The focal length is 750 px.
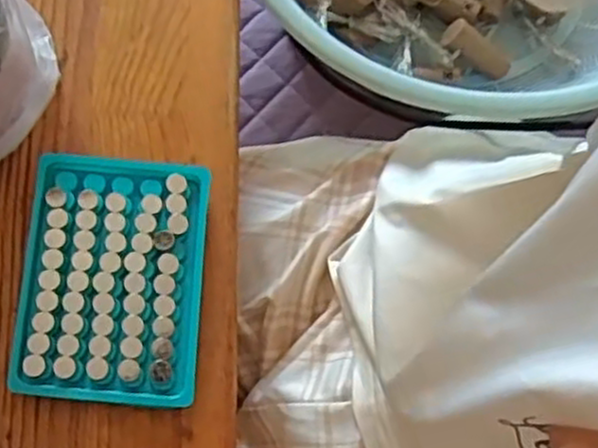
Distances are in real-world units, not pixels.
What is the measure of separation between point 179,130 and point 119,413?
0.165 m

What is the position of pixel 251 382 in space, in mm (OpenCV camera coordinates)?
(-31, 98, 457)

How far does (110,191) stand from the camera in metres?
0.406

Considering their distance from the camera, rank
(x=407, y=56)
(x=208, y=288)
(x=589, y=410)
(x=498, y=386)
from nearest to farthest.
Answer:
(x=589, y=410)
(x=498, y=386)
(x=208, y=288)
(x=407, y=56)

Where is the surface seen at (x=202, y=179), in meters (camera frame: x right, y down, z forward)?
(-0.055, -0.025, 0.418)

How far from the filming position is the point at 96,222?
39.5 cm

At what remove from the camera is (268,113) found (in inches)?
22.18

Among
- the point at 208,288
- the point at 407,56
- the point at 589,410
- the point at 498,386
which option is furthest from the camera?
the point at 407,56

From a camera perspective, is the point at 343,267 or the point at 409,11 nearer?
the point at 343,267

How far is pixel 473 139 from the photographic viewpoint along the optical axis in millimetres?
483

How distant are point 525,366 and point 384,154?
206mm

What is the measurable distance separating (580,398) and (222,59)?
0.925 ft

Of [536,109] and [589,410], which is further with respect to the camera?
[536,109]

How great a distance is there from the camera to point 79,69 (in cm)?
43.6

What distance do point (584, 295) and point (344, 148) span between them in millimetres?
251

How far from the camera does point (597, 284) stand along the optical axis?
286 mm

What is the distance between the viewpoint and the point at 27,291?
1.242 feet

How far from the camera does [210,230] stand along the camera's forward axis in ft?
1.366

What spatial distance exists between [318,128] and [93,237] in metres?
0.222

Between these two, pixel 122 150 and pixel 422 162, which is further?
pixel 422 162

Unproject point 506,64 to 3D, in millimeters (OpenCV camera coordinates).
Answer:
(143, -112, 580)

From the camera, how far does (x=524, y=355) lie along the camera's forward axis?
30.5cm

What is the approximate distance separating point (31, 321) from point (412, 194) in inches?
8.65
